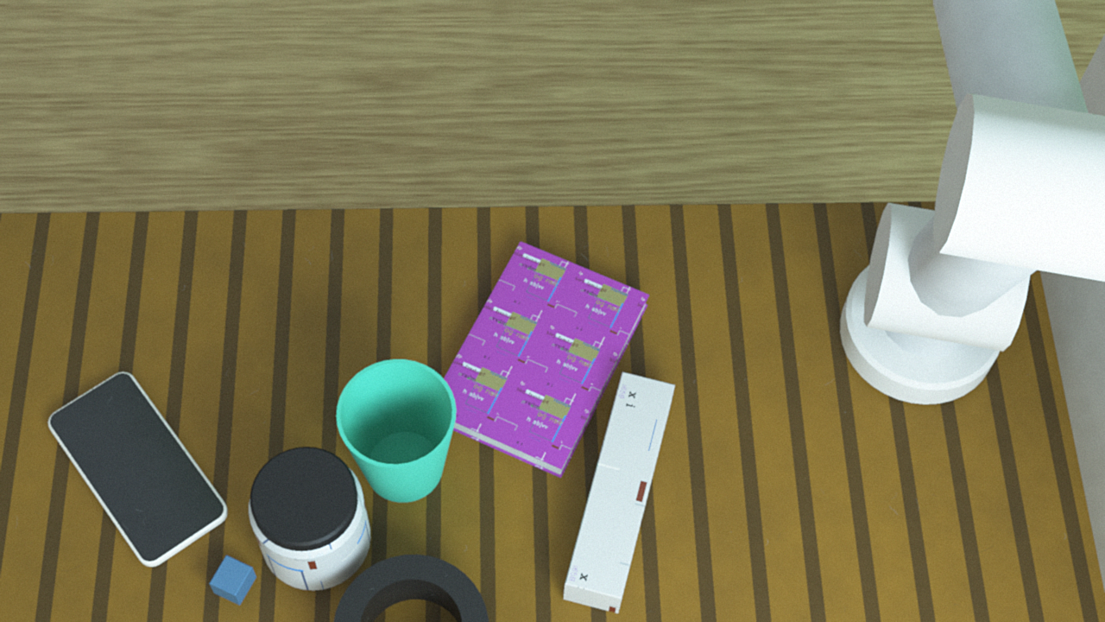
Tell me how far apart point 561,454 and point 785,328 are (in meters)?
0.230

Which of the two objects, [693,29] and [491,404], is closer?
[491,404]

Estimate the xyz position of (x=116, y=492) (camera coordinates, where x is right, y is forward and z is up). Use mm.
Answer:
(-345, 1266, -144)

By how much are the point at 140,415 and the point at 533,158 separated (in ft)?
3.535

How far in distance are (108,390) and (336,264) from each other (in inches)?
8.55

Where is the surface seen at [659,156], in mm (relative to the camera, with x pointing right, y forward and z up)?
(154, 2293, 221)

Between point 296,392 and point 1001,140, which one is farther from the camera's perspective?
point 296,392

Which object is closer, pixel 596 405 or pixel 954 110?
pixel 596 405

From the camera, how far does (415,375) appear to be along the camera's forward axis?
1.231 meters

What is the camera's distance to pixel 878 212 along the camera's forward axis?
55.80 inches

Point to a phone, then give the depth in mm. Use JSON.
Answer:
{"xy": [137, 468], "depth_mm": 1276}

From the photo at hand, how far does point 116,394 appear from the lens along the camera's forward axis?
4.286ft

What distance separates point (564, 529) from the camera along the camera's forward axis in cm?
126.9

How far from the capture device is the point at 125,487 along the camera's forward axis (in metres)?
1.268

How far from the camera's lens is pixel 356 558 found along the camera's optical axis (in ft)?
4.013

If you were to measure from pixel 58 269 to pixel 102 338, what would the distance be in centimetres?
8.0

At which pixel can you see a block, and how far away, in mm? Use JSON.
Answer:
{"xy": [232, 580], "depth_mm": 1217}

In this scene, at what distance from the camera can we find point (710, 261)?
1390mm

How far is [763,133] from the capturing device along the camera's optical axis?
2.316 meters
